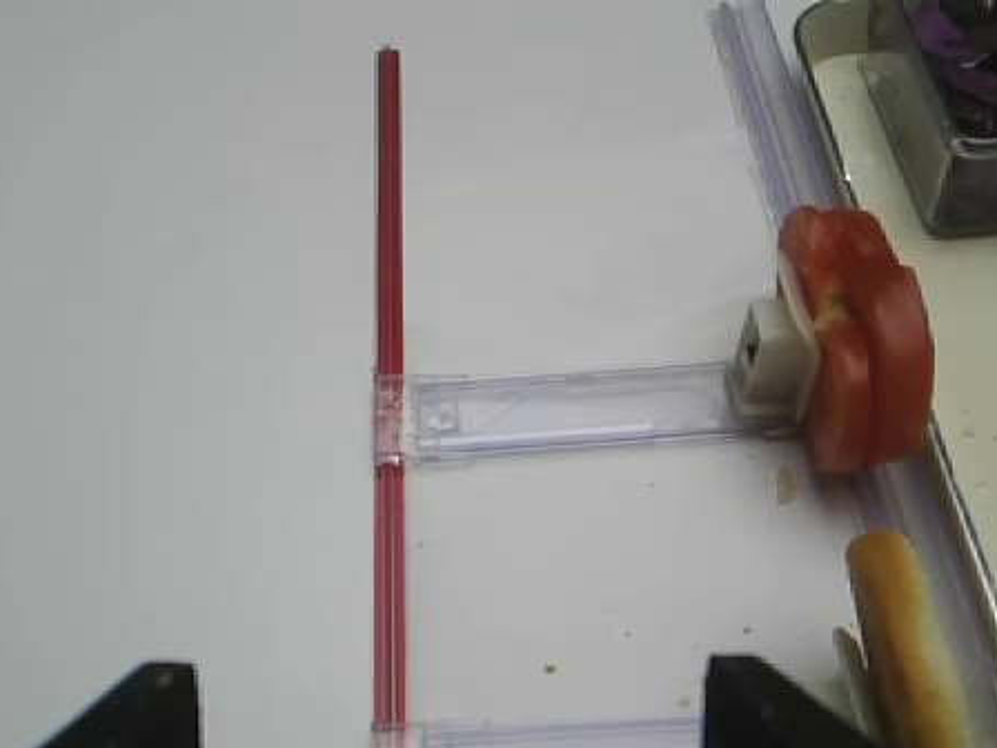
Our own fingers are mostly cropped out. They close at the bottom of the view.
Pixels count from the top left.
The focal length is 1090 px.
**Question:** How far sideways must you move the gripper to be aligned with the pale bun at (909, 655)?
A: 11 cm right
B: 11 cm left
**Answer:** A: 11 cm right

**Question:** what's the forward distance to the pale bun at (909, 655) from the fingertips along the approach axis
A: 12 cm
B: 7 cm
C: 34 cm
D: 20 cm
**Answer:** A: 12 cm

